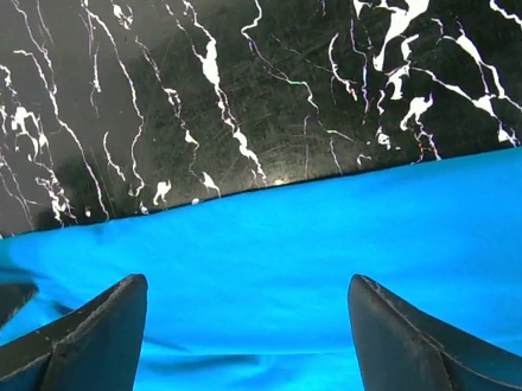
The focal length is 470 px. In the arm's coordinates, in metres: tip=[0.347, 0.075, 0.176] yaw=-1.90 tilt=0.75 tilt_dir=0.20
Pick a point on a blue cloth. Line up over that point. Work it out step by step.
Blue cloth: at (503, 243)
Spot straight below the gripper: (358, 201)
Offset right in the picture ≈ 0.083 m
Offset up in the picture ≈ -0.019 m
Picture right, in the arm's axes = (cos(yaw), sin(yaw)) = (cos(-1.90), sin(-1.90)) = (-0.323, -0.946)
Picture up, in the arm's axes = (-sin(yaw), cos(yaw)) = (0.946, -0.323)
Move = offset right × picture right + offset up × picture up = 0.083 × (-0.323, -0.946) + (-0.019) × (0.946, -0.323) = (-0.045, -0.072) m
Goal = tip + move = (0.347, 0.075) + (-0.045, -0.072) = (0.302, 0.003) m
Length of the move = √((-0.045)² + (-0.072)²) = 0.085 m
Lined up already (within 0.02 m)? 0.085 ≥ 0.02, so no
